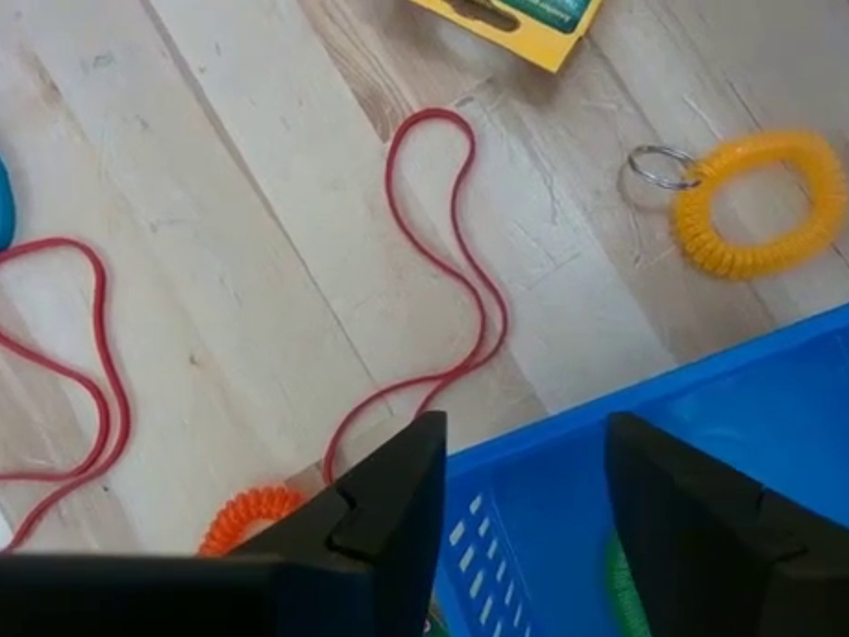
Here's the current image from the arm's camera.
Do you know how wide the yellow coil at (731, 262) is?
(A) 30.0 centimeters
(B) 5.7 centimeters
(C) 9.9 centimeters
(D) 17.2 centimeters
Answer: B
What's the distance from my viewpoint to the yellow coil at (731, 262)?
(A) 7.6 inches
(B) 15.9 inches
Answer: A
